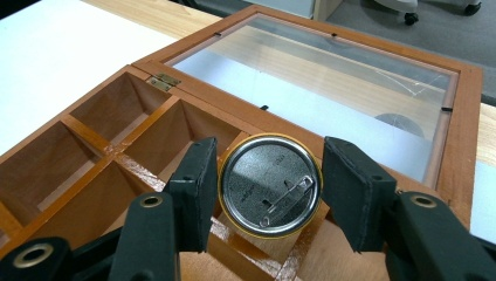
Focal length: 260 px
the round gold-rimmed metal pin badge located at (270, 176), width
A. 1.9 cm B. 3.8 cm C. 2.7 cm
B.
